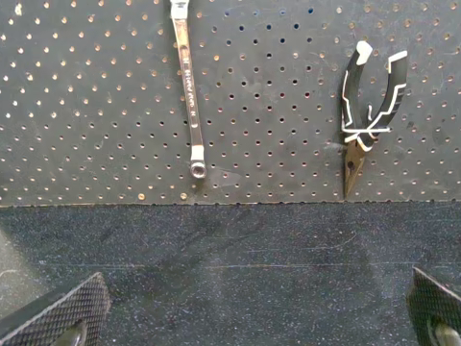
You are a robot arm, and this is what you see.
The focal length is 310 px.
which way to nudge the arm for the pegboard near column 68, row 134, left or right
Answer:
left
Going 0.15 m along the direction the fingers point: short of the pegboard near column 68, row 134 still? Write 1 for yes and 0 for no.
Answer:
1
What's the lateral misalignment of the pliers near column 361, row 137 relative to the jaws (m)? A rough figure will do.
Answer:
0.10 right
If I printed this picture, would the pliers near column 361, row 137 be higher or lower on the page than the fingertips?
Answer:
higher
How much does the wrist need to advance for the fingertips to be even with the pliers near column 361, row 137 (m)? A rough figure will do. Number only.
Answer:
0.23
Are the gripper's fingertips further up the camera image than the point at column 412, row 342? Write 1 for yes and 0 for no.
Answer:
1
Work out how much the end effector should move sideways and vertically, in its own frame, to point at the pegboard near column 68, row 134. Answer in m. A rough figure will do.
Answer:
0.22 left, then 0.04 down
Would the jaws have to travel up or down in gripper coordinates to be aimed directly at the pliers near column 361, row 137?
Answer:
down
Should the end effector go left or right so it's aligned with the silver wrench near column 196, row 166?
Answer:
left
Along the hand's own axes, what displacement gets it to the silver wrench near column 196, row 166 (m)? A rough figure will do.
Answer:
0.07 left, then 0.07 down, then 0.24 forward
